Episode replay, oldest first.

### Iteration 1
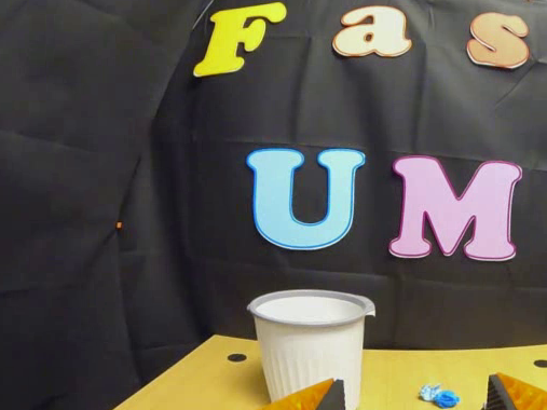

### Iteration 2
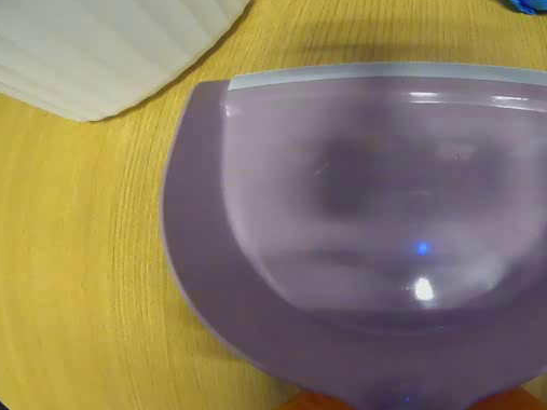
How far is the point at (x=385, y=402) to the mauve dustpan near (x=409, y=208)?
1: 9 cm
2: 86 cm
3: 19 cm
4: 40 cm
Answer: 1: 9 cm
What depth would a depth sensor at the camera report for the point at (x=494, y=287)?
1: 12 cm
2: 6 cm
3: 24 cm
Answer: 1: 12 cm
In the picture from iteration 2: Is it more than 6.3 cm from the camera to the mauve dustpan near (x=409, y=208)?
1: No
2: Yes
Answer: 2: Yes
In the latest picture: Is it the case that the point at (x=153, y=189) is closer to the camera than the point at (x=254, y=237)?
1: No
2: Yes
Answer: 1: No
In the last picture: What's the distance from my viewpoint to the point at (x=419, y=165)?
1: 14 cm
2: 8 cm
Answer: 1: 14 cm
